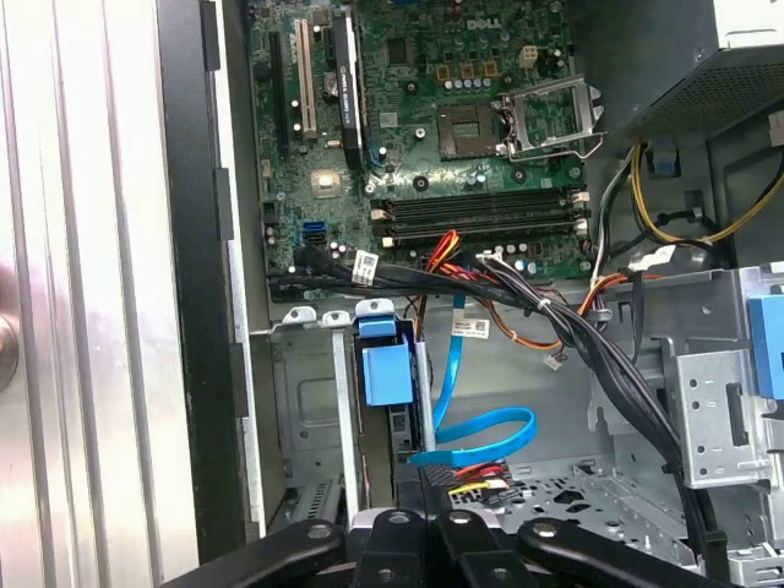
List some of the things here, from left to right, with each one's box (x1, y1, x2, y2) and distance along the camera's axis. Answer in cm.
green motherboard: [250, 0, 590, 278], 36.6 cm
metal drive bracket: [250, 306, 352, 337], 21.7 cm
black RAM slot: [268, 32, 289, 158], 36.0 cm
metal drive bracket: [355, 299, 394, 317], 21.9 cm
blue plastic latch: [358, 315, 397, 338], 21.6 cm
blue plastic latch: [363, 337, 413, 407], 21.9 cm
black RAM slot: [371, 190, 570, 222], 35.7 cm
black RAM slot: [374, 214, 581, 246], 33.4 cm
yellow cable: [631, 145, 784, 243], 34.4 cm
metal drive bracket: [664, 344, 772, 489], 21.7 cm
blue plastic latch: [747, 295, 784, 401], 21.1 cm

